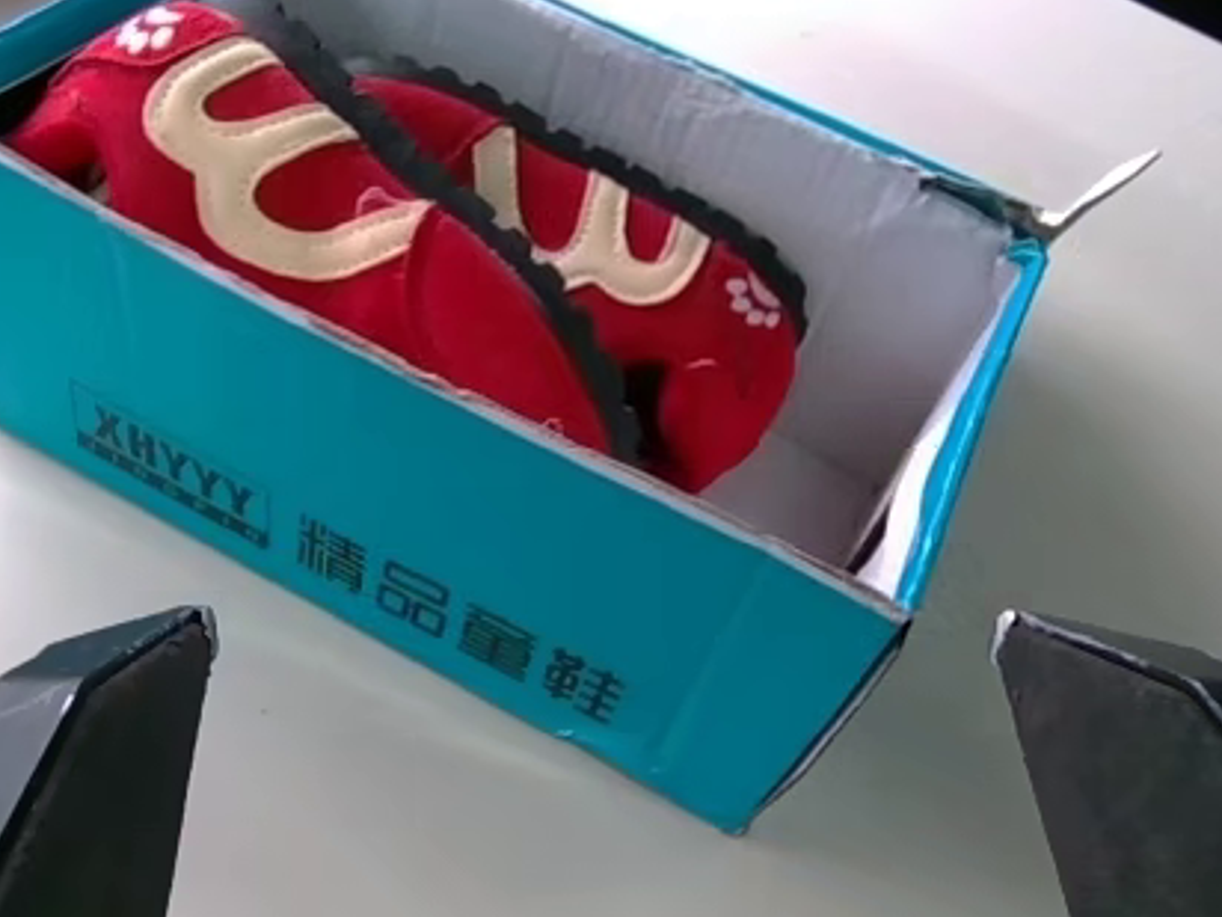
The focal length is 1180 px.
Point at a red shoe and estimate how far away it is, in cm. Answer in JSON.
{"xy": [223, 143], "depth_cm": 22.5}
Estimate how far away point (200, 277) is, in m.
0.204
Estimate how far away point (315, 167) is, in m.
0.228
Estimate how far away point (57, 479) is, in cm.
26.7
